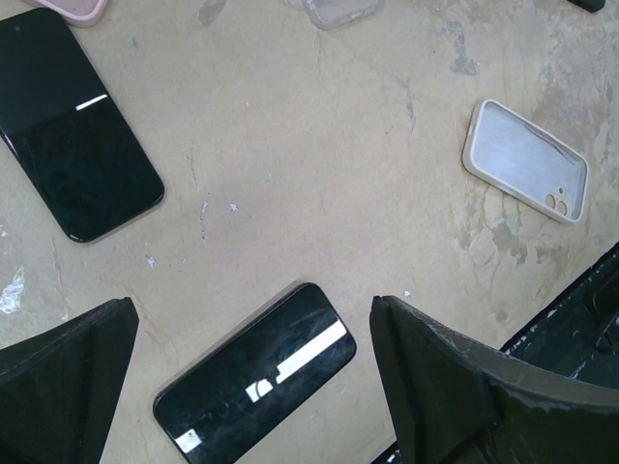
By how much should the gripper move forward to bring its tips level with the phone at (x=20, y=60)? (in centimetres) Tell me briefly.
Answer:
Approx. 17.8 centimetres.
left or right to line up w/ the phone at (x=20, y=60)? Tell me briefly.
Answer:
left
